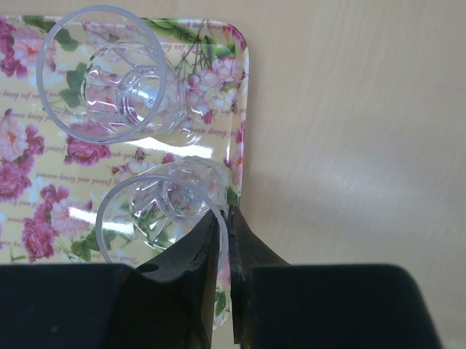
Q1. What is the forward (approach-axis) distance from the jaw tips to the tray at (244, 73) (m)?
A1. 0.089 meters

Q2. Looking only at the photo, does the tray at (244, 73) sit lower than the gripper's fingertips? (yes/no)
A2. no

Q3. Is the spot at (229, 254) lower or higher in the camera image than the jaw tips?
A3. lower

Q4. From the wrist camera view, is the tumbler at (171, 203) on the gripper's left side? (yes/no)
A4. yes

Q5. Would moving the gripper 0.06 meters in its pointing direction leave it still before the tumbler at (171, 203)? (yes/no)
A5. no

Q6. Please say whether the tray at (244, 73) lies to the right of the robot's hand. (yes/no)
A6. yes

